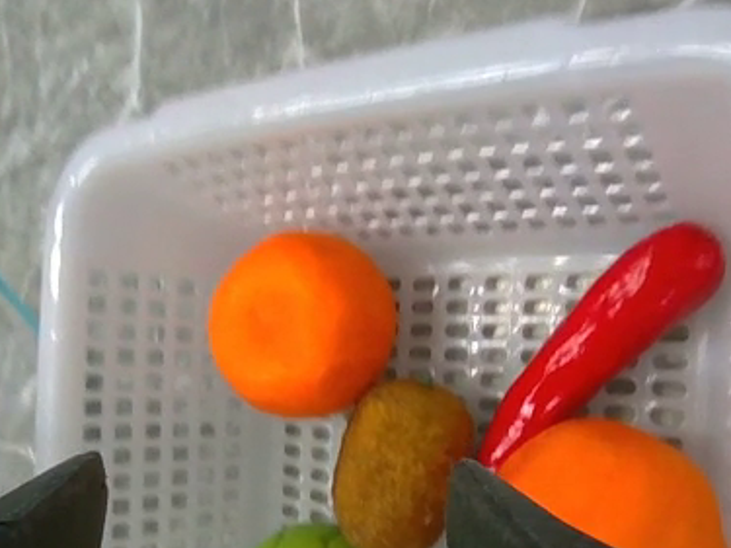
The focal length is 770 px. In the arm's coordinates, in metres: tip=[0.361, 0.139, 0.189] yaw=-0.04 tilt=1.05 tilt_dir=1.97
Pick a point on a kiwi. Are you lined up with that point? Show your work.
Kiwi: at (410, 430)
Where the gripper would land if lowered straight down: (528, 442)
Offset right in the image ≈ -0.038 m
Offset up in the image ≈ 0.003 m
Image right, in the arm's axes = (cos(yaw), sin(yaw)) = (cos(-0.04), sin(-0.04)) = (0.999, -0.040)
Image up, in the arm's axes = (-sin(yaw), cos(yaw)) = (0.040, 0.999)
Move = offset right × image right + offset up × image up = -0.038 × (0.999, -0.040) + 0.003 × (0.040, 0.999) = (-0.038, 0.005) m
New position = tip + move = (0.361, 0.139) + (-0.038, 0.005) = (0.323, 0.144) m
Length of the move = √((-0.038)² + 0.005²) = 0.038 m
Lined up (within 0.02 m)? 0.038 ≥ 0.02, so no
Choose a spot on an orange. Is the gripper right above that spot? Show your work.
Orange: at (303, 313)
Where the gripper would land if lowered straight down: (528, 442)
Offset right in the image ≈ -0.074 m
Offset up in the image ≈ 0.046 m
Image right, in the arm's axes = (cos(yaw), sin(yaw)) = (cos(-0.04), sin(-0.04)) = (0.999, -0.040)
Image up, in the arm's axes = (-sin(yaw), cos(yaw)) = (0.040, 0.999)
Move = offset right × image right + offset up × image up = -0.074 × (0.999, -0.040) + 0.046 × (0.040, 0.999) = (-0.072, 0.049) m
New position = tip + move = (0.361, 0.139) + (-0.072, 0.049) = (0.289, 0.188) m
Length of the move = √((-0.072)² + 0.049²) = 0.087 m
Lined up (within 0.02 m)? 0.087 ≥ 0.02, so no
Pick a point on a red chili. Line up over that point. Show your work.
Red chili: at (669, 274)
Where the gripper would land if lowered straight down: (528, 442)
Offset right in the image ≈ 0.044 m
Offset up in the image ≈ 0.053 m
Image right, in the arm's axes = (cos(yaw), sin(yaw)) = (cos(-0.04), sin(-0.04)) = (0.999, -0.040)
Image up, in the arm's axes = (-sin(yaw), cos(yaw)) = (0.040, 0.999)
Move = offset right × image right + offset up × image up = 0.044 × (0.999, -0.040) + 0.053 × (0.040, 0.999) = (0.046, 0.051) m
New position = tip + move = (0.361, 0.139) + (0.046, 0.051) = (0.407, 0.190) m
Length of the move = √(0.046² + 0.051²) = 0.069 m
Already lined up (within 0.02 m)? 0.069 ≥ 0.02, so no
